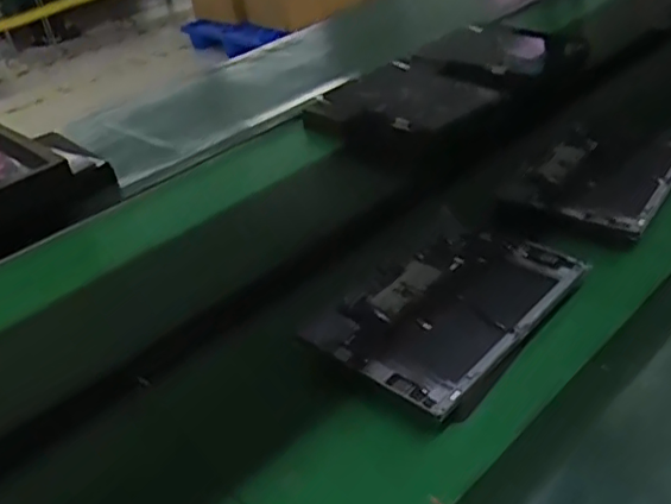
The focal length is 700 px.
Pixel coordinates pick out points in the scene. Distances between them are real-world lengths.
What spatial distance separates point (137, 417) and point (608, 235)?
1.755 ft

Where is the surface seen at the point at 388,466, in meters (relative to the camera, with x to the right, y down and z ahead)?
(0.047, 0.187, 0.612)

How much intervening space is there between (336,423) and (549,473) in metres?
0.192

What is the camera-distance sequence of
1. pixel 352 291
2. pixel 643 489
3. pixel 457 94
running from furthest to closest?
pixel 457 94, pixel 352 291, pixel 643 489

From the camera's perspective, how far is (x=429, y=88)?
1206 mm

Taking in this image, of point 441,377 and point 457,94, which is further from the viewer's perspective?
point 457,94

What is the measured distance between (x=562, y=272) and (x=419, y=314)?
160 mm

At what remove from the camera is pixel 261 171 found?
1.105 m

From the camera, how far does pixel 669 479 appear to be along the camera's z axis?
0.505 meters

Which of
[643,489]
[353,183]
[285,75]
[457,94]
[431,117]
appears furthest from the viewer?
[285,75]

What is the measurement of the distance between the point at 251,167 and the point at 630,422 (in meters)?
0.720

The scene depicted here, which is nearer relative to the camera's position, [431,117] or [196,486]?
[196,486]

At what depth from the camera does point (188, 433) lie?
0.667 m

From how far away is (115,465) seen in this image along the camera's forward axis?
67.4 cm

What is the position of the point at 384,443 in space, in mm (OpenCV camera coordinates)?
(42, 166, 610)

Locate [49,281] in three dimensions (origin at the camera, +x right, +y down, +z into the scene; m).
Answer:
(-0.379, 0.039, 0.933)

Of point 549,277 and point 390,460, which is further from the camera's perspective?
point 549,277

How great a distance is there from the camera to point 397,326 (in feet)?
2.206

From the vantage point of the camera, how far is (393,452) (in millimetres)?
608

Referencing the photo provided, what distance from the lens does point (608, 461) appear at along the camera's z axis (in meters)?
0.513

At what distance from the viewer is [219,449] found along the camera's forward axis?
0.658 m

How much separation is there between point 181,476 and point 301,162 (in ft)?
1.915

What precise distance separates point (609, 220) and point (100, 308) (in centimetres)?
56.5
